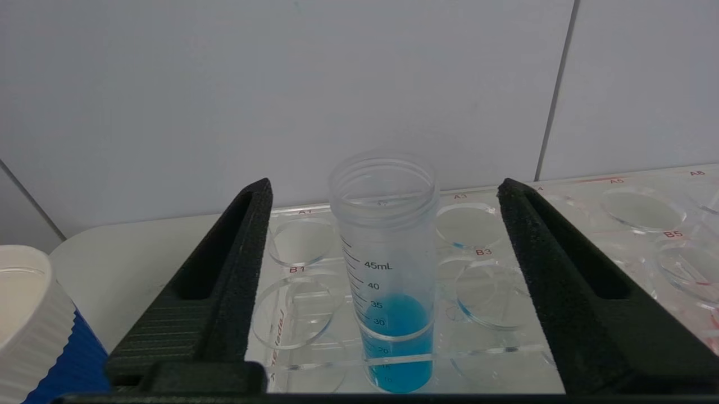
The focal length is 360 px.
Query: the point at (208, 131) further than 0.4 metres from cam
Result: no
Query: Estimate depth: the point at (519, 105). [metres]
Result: 0.252 metres
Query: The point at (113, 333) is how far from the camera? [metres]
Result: 0.226 metres
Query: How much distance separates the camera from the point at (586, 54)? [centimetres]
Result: 23.2 centimetres
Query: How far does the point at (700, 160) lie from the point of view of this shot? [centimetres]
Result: 28.9 centimetres
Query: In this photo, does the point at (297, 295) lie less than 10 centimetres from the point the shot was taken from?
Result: no
